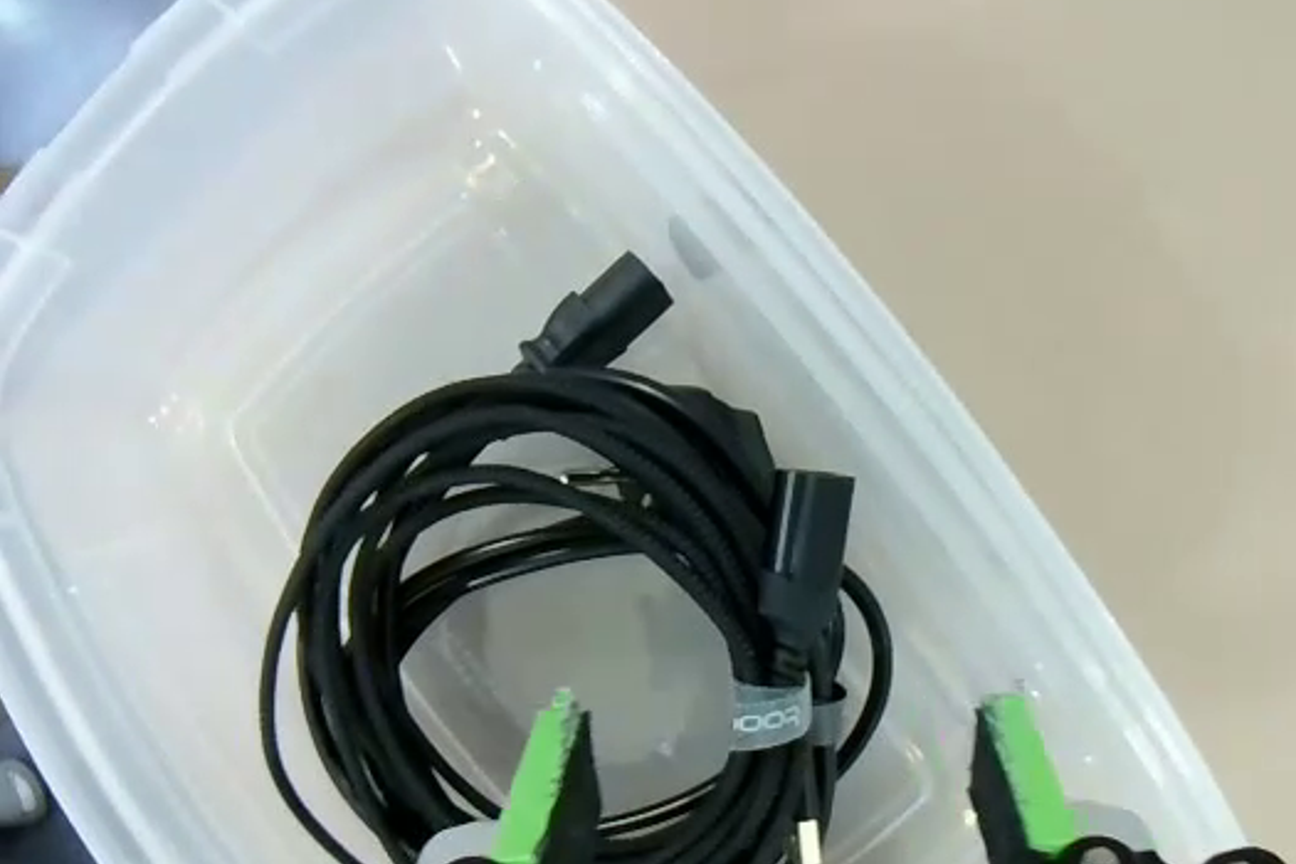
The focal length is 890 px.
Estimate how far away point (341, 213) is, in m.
0.254
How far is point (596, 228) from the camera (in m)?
0.268
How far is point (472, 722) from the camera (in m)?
0.268
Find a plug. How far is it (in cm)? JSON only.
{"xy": [598, 322], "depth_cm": 23.2}
